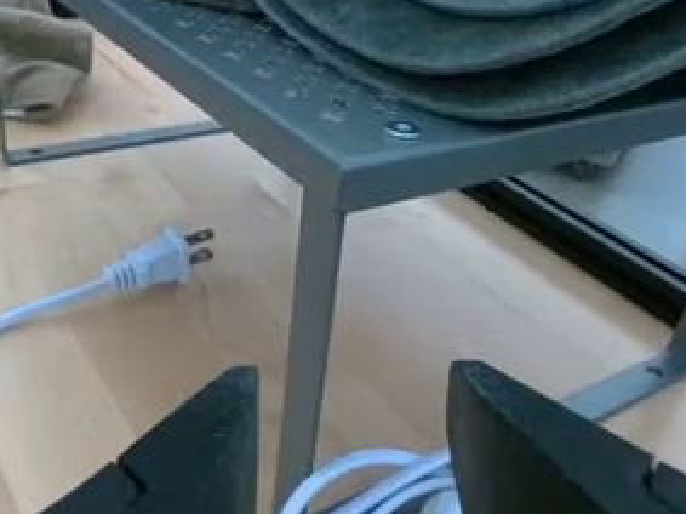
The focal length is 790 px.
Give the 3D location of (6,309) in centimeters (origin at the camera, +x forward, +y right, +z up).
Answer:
(32.9, -14.7, -2.3)

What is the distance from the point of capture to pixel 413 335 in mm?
359

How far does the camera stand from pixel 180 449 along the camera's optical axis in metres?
0.07

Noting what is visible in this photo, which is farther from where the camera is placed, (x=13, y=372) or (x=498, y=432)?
(x=13, y=372)

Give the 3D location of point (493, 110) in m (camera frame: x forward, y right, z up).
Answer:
(0.202, 0.037, 0.037)

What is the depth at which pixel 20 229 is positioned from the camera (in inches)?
15.20

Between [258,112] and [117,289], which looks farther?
[117,289]

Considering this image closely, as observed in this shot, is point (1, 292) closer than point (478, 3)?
No

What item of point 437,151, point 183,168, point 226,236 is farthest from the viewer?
point 183,168

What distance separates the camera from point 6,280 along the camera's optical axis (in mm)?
348

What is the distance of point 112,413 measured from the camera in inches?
11.27

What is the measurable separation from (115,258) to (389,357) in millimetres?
141

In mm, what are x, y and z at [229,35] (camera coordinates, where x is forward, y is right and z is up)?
(245, -36, 70)

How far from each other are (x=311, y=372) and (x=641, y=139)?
115mm

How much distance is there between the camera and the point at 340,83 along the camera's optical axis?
0.22 meters

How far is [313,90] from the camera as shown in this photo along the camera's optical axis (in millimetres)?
211

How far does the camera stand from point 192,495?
6.6 cm

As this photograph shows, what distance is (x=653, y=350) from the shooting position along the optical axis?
0.38 meters

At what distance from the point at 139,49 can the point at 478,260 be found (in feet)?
0.77

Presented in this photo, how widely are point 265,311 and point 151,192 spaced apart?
0.414ft

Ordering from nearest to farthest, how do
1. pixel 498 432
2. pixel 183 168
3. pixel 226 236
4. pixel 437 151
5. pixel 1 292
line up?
pixel 498 432 < pixel 437 151 < pixel 1 292 < pixel 226 236 < pixel 183 168

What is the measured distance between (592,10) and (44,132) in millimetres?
388

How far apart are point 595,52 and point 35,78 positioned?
0.40 meters
